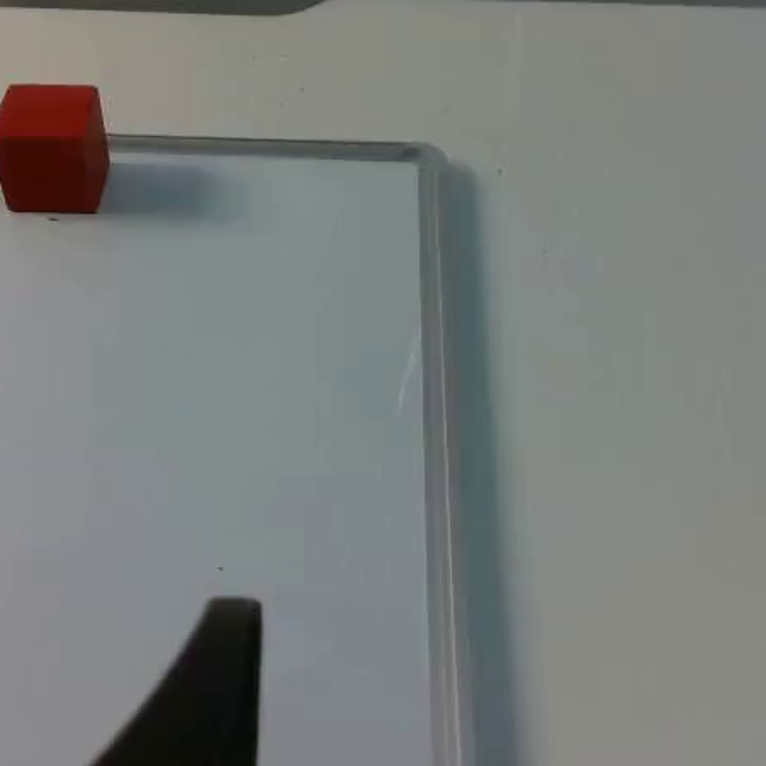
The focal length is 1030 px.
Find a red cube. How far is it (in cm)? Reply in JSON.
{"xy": [50, 141], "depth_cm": 53.4}
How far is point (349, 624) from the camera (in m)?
0.409
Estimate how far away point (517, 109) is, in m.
0.642
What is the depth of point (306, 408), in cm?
48.0
